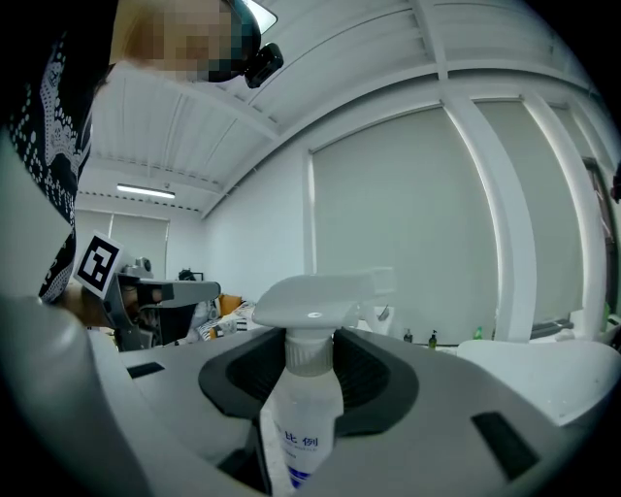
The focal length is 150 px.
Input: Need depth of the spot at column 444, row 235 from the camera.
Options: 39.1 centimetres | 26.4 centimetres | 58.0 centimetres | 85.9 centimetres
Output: 85.9 centimetres
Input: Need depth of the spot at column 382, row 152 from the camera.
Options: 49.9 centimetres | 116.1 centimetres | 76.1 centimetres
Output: 116.1 centimetres
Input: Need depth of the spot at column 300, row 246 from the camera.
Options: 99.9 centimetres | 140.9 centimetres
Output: 140.9 centimetres
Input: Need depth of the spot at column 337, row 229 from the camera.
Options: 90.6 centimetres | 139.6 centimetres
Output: 139.6 centimetres
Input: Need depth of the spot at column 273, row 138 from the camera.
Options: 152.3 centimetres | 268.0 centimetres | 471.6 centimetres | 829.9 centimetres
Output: 152.3 centimetres
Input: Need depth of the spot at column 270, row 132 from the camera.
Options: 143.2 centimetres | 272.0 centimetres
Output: 143.2 centimetres
